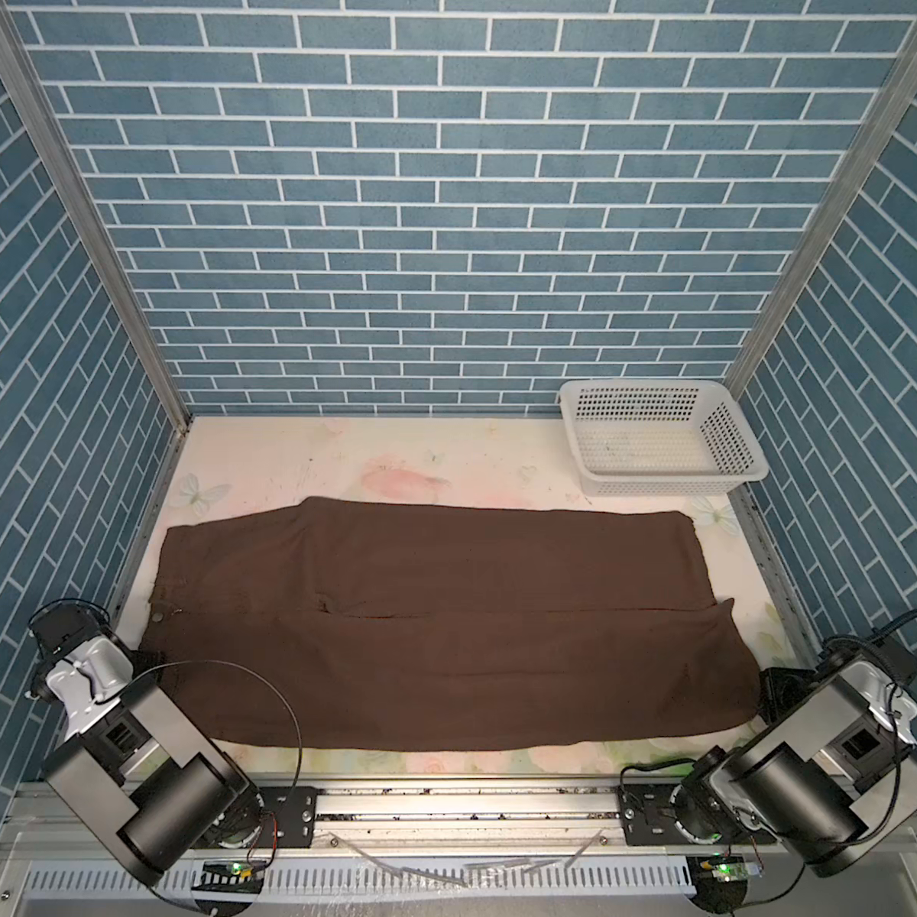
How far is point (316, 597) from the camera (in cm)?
92.0
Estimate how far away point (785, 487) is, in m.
1.05
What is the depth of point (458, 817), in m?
0.77
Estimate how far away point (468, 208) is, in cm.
91.3
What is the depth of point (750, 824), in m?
0.62
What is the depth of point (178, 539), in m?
1.02
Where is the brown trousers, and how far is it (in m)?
(331, 623), 0.909 m
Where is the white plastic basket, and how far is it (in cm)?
(627, 437), 120.0 cm
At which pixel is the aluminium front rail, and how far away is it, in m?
(471, 817), 0.766 m
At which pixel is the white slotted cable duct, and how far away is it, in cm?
(281, 880), 71.2 cm
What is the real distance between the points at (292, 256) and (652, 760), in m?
0.98
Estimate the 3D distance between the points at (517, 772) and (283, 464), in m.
0.71
